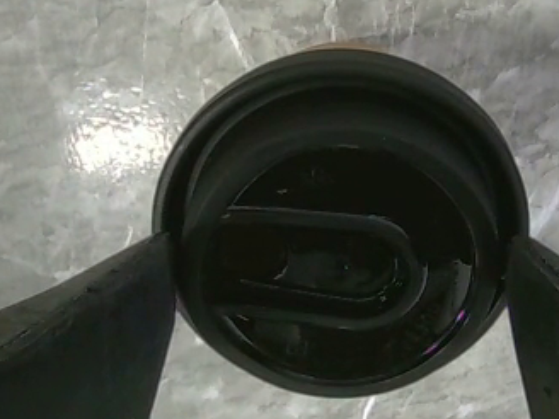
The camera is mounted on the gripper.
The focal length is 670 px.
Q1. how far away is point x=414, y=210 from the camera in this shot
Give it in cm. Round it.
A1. About 14 cm.

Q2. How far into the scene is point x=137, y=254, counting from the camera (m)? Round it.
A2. About 0.13 m.

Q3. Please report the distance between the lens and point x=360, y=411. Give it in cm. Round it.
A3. About 30 cm.

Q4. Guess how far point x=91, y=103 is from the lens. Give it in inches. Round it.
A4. About 10 in.

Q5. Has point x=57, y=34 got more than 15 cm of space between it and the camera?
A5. Yes.

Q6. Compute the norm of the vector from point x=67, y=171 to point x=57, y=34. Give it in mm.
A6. About 51 mm.

